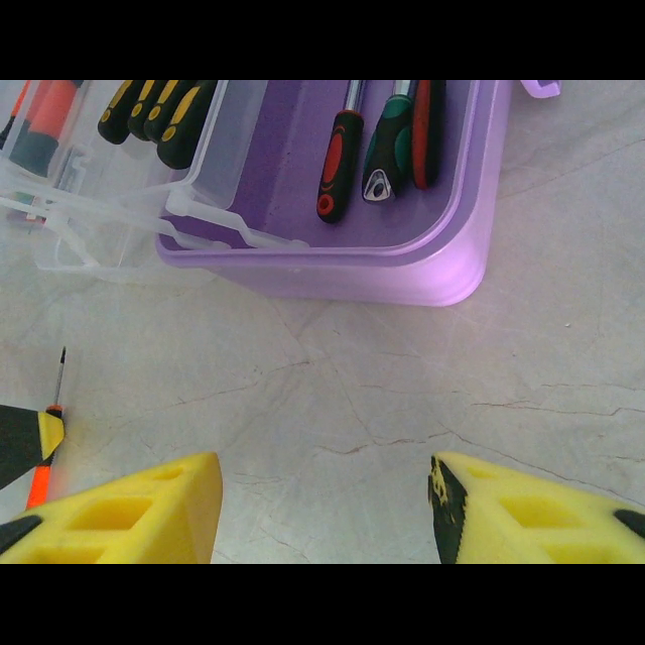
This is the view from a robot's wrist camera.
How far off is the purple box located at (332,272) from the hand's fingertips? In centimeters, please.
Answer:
Around 7.8 cm, I'd say.
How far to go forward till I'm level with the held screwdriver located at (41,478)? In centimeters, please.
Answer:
Roughly 15.2 cm ahead of the tips.
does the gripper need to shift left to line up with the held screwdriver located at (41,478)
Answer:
Yes.
